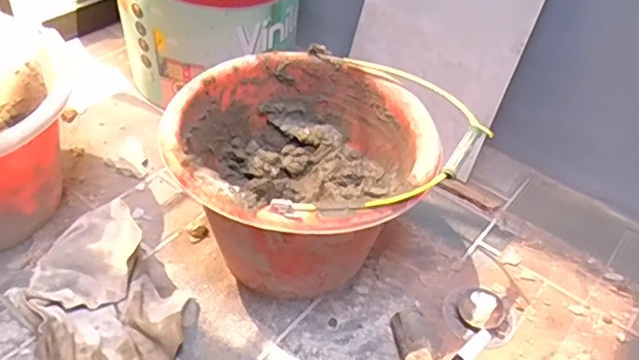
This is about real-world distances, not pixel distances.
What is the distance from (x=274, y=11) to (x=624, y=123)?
49.5 centimetres

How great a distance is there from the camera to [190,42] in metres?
0.838

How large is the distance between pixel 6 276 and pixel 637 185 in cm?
83.1

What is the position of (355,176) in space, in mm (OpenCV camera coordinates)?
(42, -4, 696)

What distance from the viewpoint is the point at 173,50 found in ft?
2.808

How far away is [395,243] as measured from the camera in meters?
0.773

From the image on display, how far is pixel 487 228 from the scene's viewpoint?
81.4cm

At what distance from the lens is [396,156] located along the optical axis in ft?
2.311

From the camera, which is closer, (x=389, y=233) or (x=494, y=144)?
(x=389, y=233)

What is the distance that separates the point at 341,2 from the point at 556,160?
468mm

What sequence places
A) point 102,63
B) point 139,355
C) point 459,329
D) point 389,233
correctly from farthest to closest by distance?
point 102,63
point 389,233
point 459,329
point 139,355

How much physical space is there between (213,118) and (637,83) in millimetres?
500

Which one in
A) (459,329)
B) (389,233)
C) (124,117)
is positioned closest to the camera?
(459,329)

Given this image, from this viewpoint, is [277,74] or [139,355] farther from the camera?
[277,74]

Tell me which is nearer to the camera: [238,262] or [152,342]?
[152,342]

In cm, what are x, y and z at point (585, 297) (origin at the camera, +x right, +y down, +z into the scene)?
(33.1, 14.5, 74.2)

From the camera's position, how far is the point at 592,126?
0.809 meters

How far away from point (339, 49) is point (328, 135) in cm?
44.2

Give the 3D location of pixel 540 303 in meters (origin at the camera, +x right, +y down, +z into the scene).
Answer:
(0.270, 0.151, 0.728)

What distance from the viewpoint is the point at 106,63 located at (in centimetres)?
102.5

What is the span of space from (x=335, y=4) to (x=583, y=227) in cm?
57.7

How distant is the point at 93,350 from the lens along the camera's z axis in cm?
59.6

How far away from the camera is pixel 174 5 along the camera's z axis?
0.801 meters
